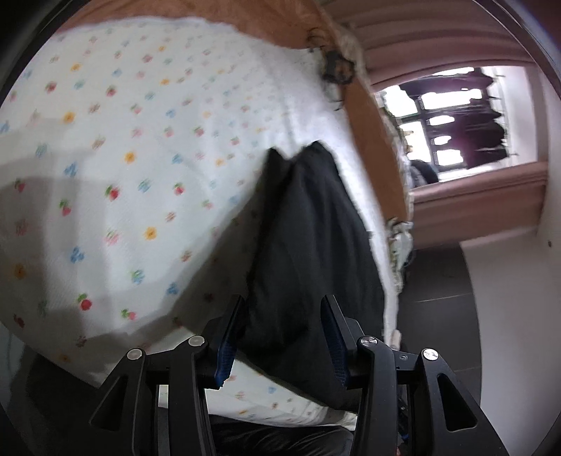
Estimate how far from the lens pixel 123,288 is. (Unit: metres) about 0.083m
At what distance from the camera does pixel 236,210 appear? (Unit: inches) about 6.5in
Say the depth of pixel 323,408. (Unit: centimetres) about 23.4cm
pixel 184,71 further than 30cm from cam no
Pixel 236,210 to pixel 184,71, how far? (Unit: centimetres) about 13.8cm
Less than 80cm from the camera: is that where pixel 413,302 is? no
